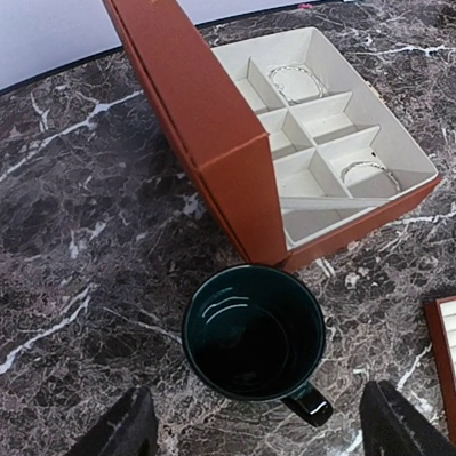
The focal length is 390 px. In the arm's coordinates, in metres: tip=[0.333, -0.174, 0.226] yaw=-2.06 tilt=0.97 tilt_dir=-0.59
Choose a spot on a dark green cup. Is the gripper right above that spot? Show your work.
Dark green cup: pixel (254, 343)
Spot straight below the gripper: (222, 410)
Offset right in the picture ≈ 0.025 m
Offset up in the picture ≈ 0.054 m
Picture right, in the arm's axes = (cos(yaw), sin(yaw)) = (cos(-2.06), sin(-2.06)) = (-0.470, -0.883)
Picture up, in the arm's axes = (-sin(yaw), cos(yaw)) = (0.883, -0.470)
Move = offset right · picture right + offset up · picture up = 0.025 · (-0.470, -0.883) + 0.054 · (0.883, -0.470) = (0.036, -0.047) m
Goal = tip + move = (0.333, -0.174) + (0.036, -0.047) = (0.369, -0.221) m
Length of the move = √(0.036² + (-0.047)²) = 0.059 m
Lined up (within 0.02 m)? 0.059 ≥ 0.02, so no
